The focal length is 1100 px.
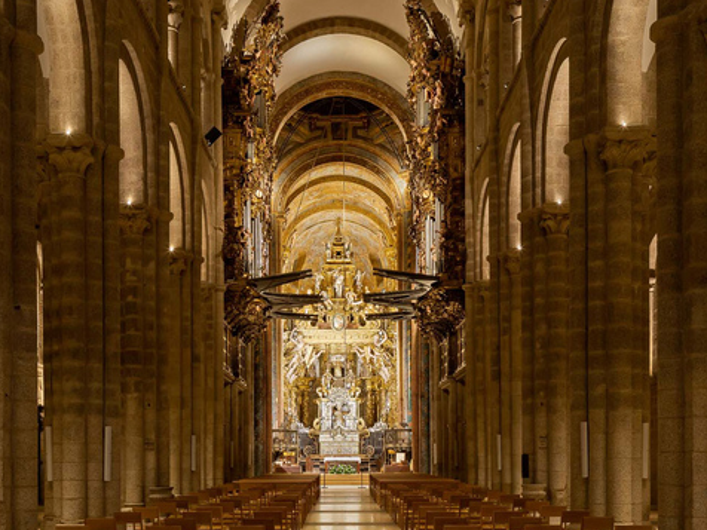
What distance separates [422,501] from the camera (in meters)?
18.8

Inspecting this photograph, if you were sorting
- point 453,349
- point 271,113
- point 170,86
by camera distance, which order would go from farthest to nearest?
1. point 271,113
2. point 453,349
3. point 170,86

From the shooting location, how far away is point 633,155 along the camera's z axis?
17.9m

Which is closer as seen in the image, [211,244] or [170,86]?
[170,86]

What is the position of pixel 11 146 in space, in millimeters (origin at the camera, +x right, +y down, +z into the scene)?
(-4175, -1447, 13503)

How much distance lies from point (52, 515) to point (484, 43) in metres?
21.2

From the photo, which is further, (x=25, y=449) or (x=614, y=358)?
(x=614, y=358)

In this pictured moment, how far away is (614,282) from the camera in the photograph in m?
18.1

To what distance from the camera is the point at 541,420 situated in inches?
918

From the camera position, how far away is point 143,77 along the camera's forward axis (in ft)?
77.0

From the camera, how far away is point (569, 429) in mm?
19184

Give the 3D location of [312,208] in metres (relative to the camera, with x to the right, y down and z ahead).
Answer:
(-2.68, -3.70, 72.33)

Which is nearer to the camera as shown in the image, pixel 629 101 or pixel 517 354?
pixel 629 101

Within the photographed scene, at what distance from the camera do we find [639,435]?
18.0 m

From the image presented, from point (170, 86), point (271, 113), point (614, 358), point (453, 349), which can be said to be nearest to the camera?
point (614, 358)

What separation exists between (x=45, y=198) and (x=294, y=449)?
145 feet

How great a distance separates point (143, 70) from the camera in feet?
77.0

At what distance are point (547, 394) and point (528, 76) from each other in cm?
709

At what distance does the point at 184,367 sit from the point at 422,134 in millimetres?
17328

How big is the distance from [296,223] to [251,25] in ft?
104

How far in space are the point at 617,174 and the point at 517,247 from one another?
33.5ft

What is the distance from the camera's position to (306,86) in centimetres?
5493

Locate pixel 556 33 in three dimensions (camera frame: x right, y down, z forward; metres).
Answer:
(3.98, -4.54, 21.67)
